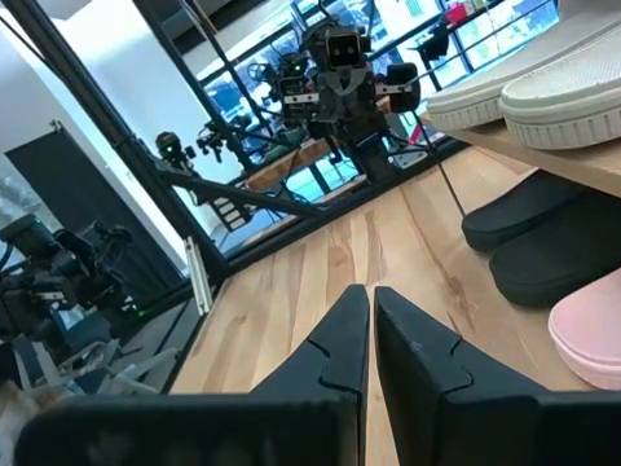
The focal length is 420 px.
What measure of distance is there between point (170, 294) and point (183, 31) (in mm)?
2773

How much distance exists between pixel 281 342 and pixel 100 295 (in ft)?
2.05

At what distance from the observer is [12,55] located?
3.11 meters

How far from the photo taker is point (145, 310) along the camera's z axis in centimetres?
93.7

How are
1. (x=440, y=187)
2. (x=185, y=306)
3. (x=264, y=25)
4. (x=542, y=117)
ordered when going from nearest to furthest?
(x=542, y=117) < (x=440, y=187) < (x=185, y=306) < (x=264, y=25)

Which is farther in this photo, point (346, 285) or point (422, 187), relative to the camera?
point (422, 187)

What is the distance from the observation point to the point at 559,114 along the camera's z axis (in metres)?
0.17

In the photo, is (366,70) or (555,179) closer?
(555,179)

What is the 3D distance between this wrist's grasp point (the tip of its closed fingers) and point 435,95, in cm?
23.8

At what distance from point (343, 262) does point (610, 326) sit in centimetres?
37.8

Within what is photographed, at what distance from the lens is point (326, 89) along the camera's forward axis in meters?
0.55

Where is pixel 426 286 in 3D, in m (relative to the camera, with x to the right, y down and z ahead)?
(0.121, 0.056, 0.433)

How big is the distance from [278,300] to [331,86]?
302 mm

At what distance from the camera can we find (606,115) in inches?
6.40

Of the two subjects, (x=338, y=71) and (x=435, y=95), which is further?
(x=338, y=71)

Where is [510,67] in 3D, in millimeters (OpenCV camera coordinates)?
(131, -108, 266)

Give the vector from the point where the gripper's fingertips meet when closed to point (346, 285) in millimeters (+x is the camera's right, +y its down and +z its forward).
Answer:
(27, 47, 423)

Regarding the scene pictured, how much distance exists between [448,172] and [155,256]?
2.98 m

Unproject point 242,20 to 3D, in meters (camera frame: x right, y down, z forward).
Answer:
(-0.492, -1.555, 3.112)

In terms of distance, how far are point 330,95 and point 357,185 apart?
277 millimetres

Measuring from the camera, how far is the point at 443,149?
0.72m

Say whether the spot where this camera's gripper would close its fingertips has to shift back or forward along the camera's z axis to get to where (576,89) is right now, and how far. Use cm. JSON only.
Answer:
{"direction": "forward", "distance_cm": 6.4}

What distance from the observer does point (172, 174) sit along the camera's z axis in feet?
2.61

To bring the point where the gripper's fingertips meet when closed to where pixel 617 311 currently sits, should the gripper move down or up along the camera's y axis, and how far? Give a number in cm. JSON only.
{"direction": "down", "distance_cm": 2.9}

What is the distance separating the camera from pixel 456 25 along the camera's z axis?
354.6 cm

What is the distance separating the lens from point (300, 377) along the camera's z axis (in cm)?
6.3

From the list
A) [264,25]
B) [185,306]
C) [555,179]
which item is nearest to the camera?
[555,179]
